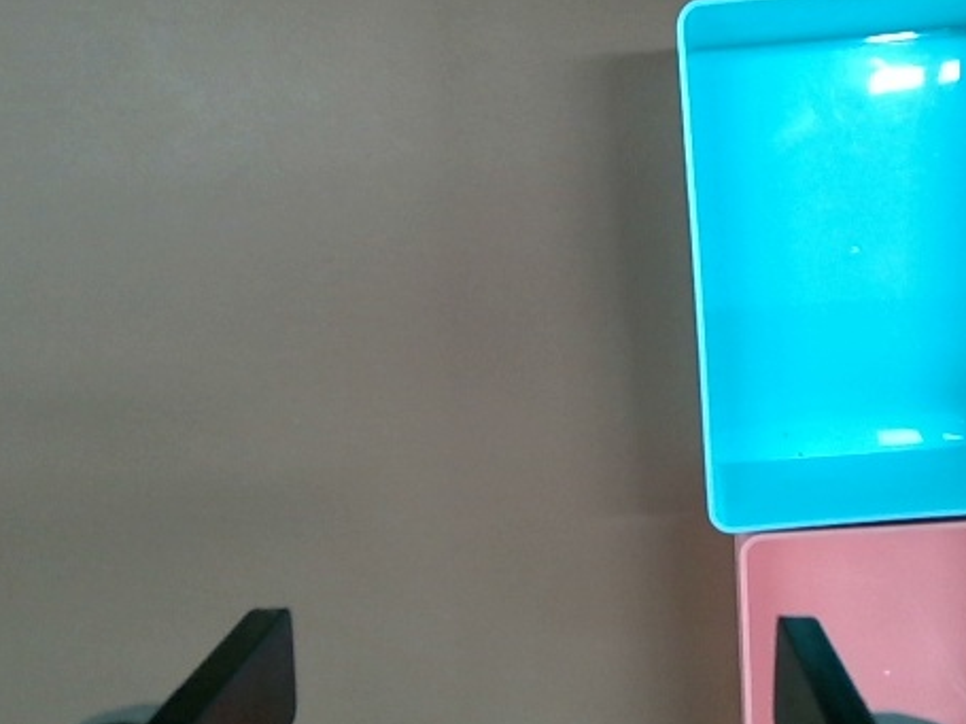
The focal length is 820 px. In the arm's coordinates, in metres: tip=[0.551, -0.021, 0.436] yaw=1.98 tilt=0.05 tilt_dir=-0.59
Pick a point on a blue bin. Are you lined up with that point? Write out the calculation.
Blue bin: pixel (892, 497)
Spot straight below the gripper: (600, 330)
Offset right in the picture ~ 0.191 m
Offset up in the picture ~ -0.100 m
Picture right, in the arm's axes = (cos(yaw), sin(yaw)) = (cos(1.98), sin(1.98)) = (-0.398, 0.917)
Picture up, in the arm's axes = (-sin(yaw), cos(yaw)) = (-0.917, -0.398)
Move = offset right * picture right + offset up * picture up = 0.191 * (-0.398, 0.917) + (-0.100) * (-0.917, -0.398) = (0.016, 0.215) m
Target = tip + move = (0.551, -0.021) + (0.016, 0.215) = (0.567, 0.194) m
Length of the move = sqrt(0.016**2 + 0.215**2) = 0.216 m
Lined up (within 0.02 m)? 0.216 >= 0.02, so no
